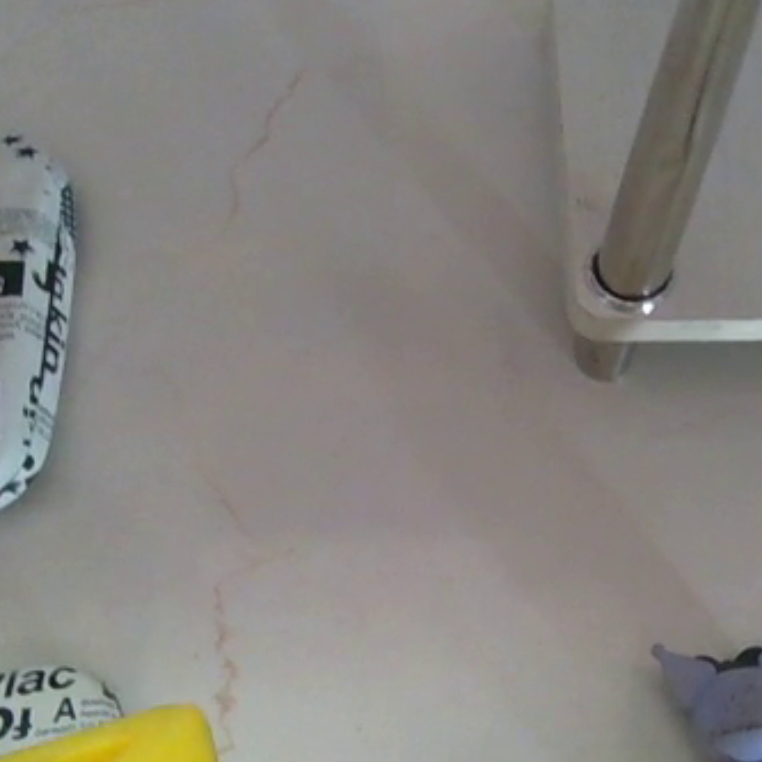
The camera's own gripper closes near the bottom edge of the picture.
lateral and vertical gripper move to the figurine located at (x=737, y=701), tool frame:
right: 80 millimetres / down: 137 millimetres
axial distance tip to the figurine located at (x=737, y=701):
153 millimetres
